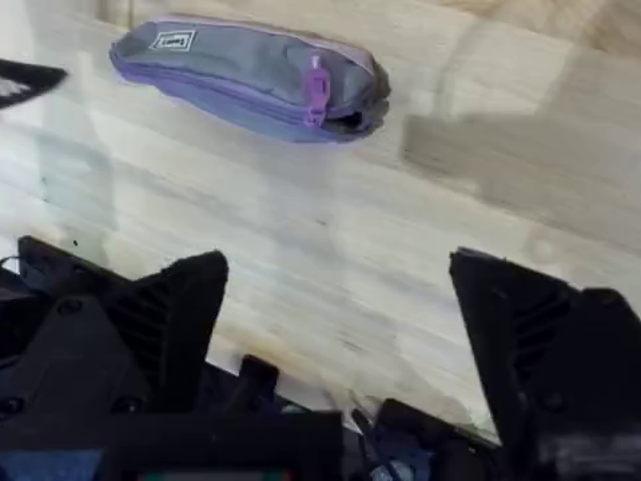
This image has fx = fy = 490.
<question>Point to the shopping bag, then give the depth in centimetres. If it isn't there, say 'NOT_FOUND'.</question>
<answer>NOT_FOUND</answer>
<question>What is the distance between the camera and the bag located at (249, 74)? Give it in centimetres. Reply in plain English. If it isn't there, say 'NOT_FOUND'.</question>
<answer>I'd say 35.6 cm.</answer>
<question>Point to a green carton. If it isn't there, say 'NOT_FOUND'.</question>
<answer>NOT_FOUND</answer>
